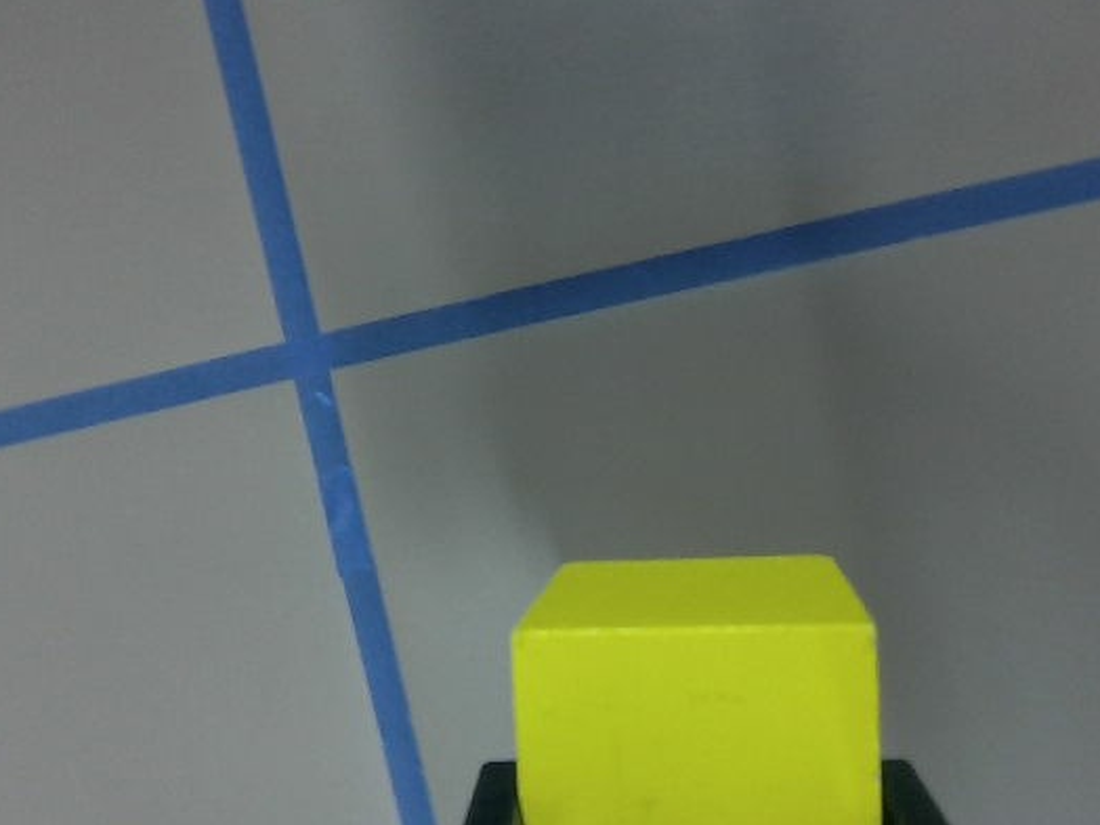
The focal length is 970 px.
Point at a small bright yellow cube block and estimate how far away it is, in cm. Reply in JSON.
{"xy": [700, 695], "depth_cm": 13.1}
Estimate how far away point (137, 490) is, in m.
0.262
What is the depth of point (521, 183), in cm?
24.6
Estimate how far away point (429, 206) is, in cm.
24.8
